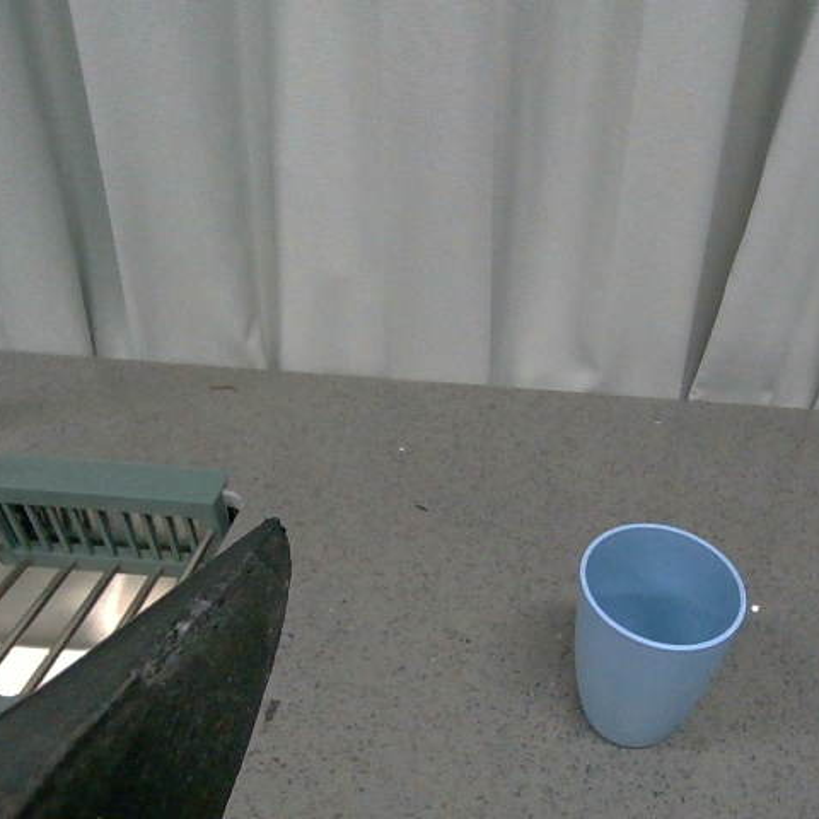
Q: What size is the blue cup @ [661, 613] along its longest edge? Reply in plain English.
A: Probably 11.4 centimeters.
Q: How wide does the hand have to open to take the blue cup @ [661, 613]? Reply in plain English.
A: Probably around 7.4 centimeters.
